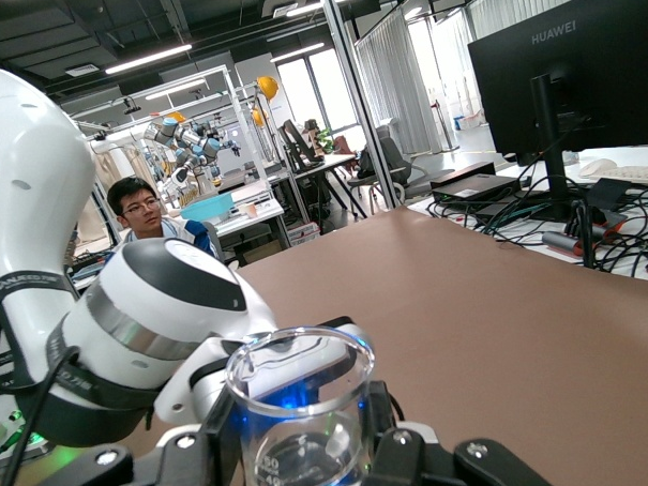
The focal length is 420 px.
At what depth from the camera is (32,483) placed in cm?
66.8

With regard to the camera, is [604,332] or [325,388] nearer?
[325,388]

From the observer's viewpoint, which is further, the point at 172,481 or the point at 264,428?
the point at 264,428

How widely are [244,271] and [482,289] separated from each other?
0.902 meters

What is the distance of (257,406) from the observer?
5.05 inches

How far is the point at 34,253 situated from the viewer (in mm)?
395

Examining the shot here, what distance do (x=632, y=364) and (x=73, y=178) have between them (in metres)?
0.662

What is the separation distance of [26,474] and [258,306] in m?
0.641

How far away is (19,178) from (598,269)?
32.50 inches

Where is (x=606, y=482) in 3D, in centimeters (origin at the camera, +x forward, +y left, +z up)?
(36.3, -25.6, -21.7)

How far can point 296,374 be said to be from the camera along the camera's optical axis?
164 mm

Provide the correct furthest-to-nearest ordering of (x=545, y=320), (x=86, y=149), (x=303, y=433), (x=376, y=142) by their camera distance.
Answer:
(x=376, y=142), (x=545, y=320), (x=86, y=149), (x=303, y=433)

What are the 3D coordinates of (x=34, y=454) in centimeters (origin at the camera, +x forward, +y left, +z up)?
(73.3, 51.1, -37.4)

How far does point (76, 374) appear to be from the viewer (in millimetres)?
311

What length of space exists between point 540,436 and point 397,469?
0.425 metres

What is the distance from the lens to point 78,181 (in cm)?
43.8

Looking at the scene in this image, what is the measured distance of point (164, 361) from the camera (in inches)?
12.50

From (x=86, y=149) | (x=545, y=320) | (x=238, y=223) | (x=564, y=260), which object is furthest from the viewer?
(x=238, y=223)

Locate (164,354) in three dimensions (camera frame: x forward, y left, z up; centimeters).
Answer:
(31.4, 12.1, -8.5)

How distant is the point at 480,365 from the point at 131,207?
1577mm

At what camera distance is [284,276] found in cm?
123.8

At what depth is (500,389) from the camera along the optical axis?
1.685ft

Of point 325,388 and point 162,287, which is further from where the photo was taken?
point 162,287
